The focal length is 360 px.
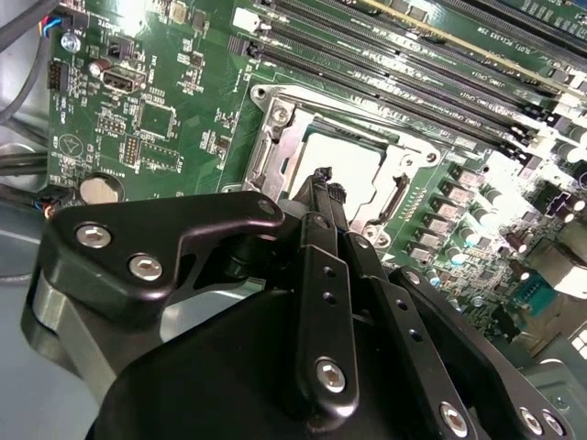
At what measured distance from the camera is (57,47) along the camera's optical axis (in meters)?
0.164

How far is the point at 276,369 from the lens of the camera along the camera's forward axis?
69 mm

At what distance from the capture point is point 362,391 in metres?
0.072

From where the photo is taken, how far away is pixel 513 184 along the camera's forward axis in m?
0.199

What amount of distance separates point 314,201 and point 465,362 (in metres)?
0.076

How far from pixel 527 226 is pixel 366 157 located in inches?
4.43

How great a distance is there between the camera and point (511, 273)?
23.0 cm

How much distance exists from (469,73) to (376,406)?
0.157m

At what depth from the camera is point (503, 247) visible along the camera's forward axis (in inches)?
8.61

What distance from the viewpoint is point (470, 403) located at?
0.294 ft

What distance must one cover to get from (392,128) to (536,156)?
6.9 centimetres

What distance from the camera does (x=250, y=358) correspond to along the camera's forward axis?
0.224ft

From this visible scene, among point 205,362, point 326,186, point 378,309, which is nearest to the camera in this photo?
point 205,362

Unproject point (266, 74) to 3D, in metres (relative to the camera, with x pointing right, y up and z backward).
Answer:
(-0.012, 0.067, -0.170)

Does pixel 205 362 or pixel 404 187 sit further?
pixel 404 187

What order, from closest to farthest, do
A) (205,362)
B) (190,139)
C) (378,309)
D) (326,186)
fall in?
(205,362)
(378,309)
(326,186)
(190,139)

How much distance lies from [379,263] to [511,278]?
16.1 centimetres

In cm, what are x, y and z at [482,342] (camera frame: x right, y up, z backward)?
(5.2, -3.4, -9.8)

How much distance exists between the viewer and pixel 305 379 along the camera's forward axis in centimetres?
6.1

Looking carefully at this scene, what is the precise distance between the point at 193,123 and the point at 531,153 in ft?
0.543

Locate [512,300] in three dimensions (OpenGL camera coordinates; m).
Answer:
(0.147, -0.055, -0.240)

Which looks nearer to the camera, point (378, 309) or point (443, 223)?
point (378, 309)

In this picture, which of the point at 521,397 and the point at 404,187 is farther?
the point at 404,187
